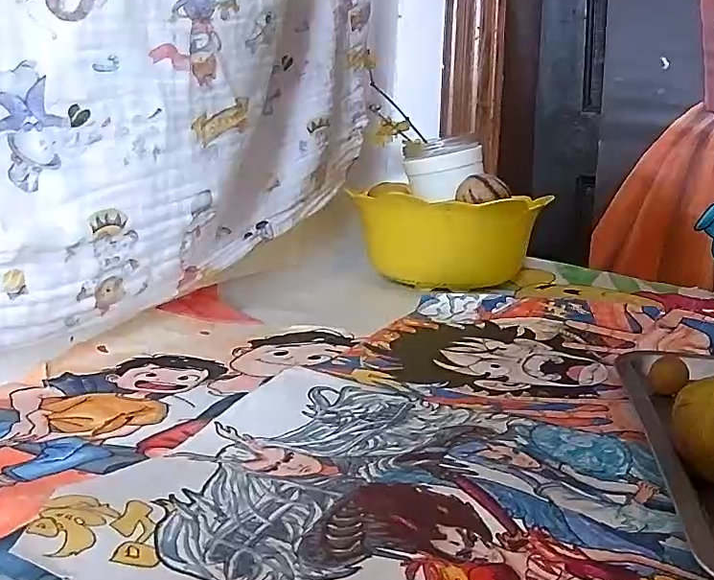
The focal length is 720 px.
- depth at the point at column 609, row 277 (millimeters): 810
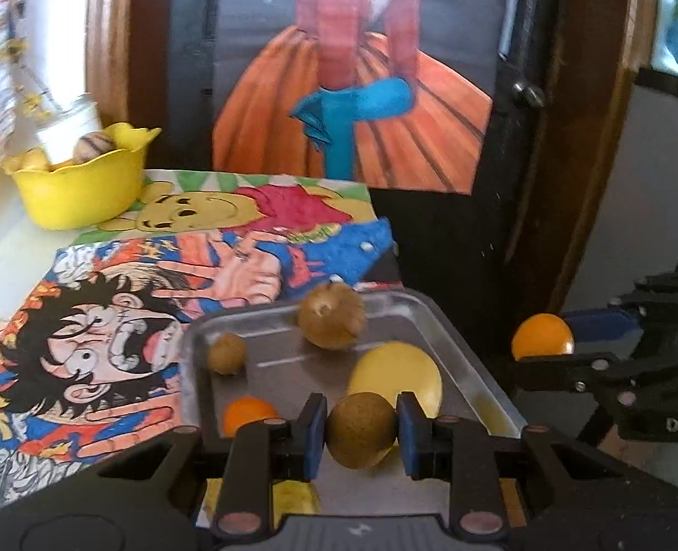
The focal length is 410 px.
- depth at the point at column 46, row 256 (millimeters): 390
